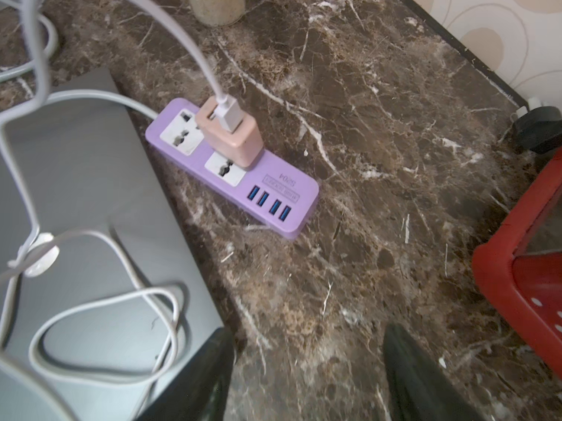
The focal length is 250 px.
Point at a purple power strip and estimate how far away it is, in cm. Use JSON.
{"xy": [273, 189], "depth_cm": 20.8}
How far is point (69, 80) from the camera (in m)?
0.269
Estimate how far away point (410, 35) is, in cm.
30.1
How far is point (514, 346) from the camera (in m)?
0.208
